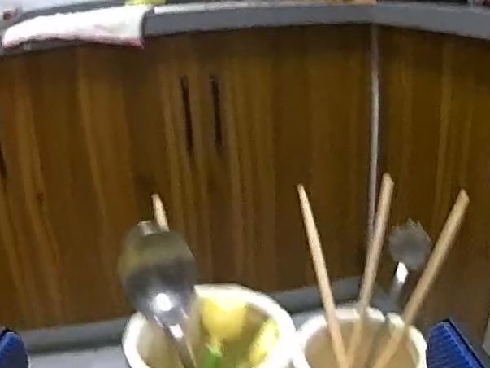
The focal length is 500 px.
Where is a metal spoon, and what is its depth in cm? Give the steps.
Location: (158, 266)
Opposite edges: (130, 302), (195, 300)
Apparent span = √((195 - 130)² + (302 - 300)²) = 65 px
Physical span ≈ 3.4 cm
Distance from the camera = focal length · physical span / apparent span = 500 · 3.4 / 65 = 26.2 cm
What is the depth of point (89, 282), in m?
1.134
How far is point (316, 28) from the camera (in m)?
1.038
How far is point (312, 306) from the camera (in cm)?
130.4
